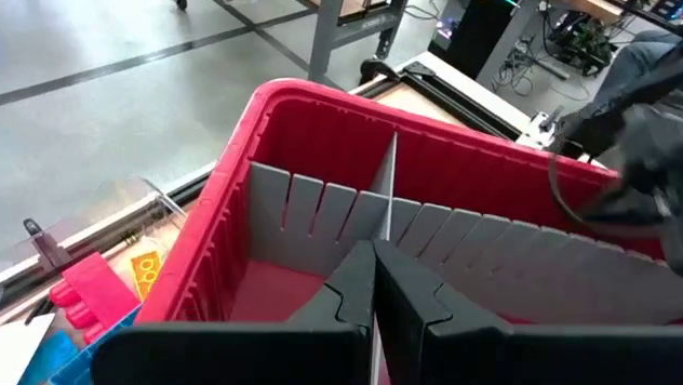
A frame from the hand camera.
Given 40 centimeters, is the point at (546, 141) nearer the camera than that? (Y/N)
N.
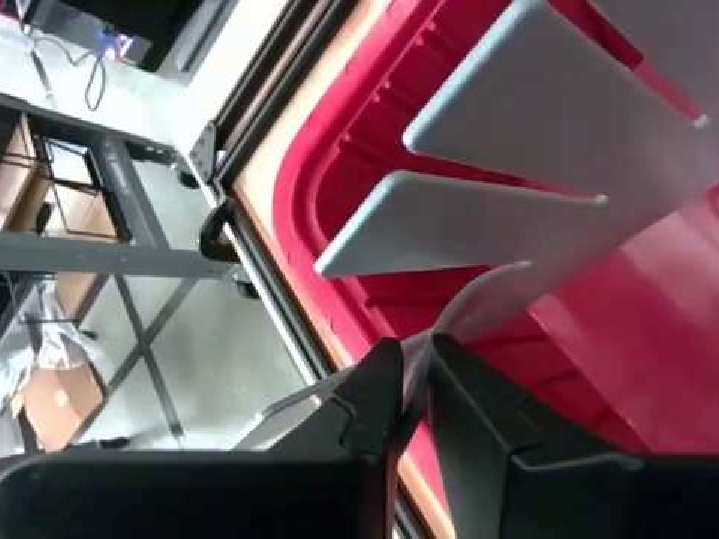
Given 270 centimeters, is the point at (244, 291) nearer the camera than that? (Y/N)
Y.
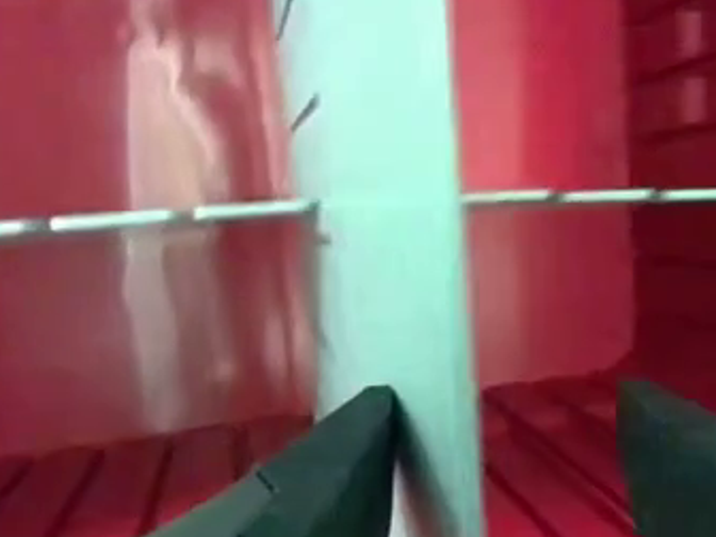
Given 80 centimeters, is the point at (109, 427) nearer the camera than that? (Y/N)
Y.
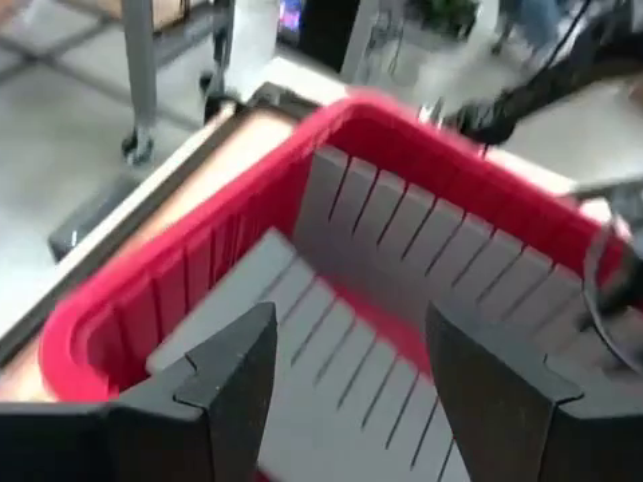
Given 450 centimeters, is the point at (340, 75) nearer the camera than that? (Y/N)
Y.
